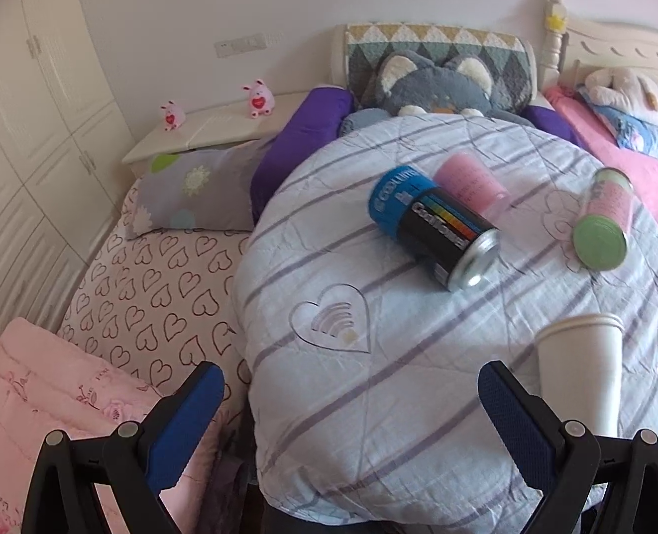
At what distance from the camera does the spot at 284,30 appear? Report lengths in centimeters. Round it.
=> 100 centimeters
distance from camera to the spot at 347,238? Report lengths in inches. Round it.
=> 12 inches
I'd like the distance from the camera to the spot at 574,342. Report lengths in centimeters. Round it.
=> 14 centimeters
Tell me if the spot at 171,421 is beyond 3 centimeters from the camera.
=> yes
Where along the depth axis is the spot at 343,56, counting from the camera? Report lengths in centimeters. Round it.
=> 90 centimeters
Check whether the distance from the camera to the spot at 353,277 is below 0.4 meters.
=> yes
